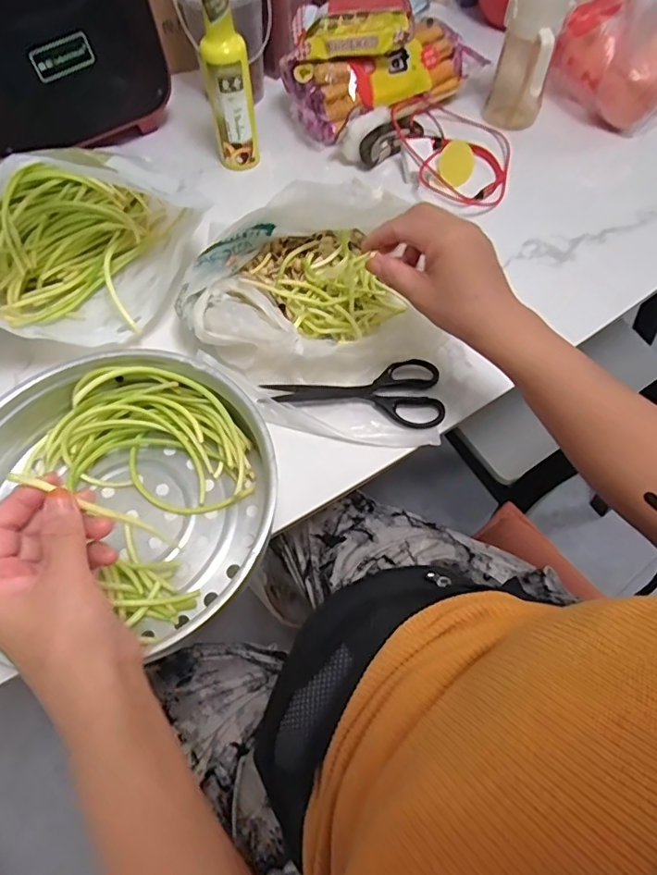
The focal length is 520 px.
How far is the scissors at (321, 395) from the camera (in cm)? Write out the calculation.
Opposite edges: (270, 398), (437, 369)
Real span across the view: about 16.2 cm
Apparent span = sqrt((437 - 270)^2 + (398 - 369)^2) = 169 px
Depth = focal length * real span / apparent span = 520 * 16.2 / 169 = 49.8 cm
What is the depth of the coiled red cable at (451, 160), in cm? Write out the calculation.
Opposite edges: (401, 157), (511, 157)
Real span across the view: about 14.3 cm
Apparent span = 511 - 401 = 110 px
Depth = focal length * real span / apparent span = 520 * 14.3 / 110 = 67.6 cm
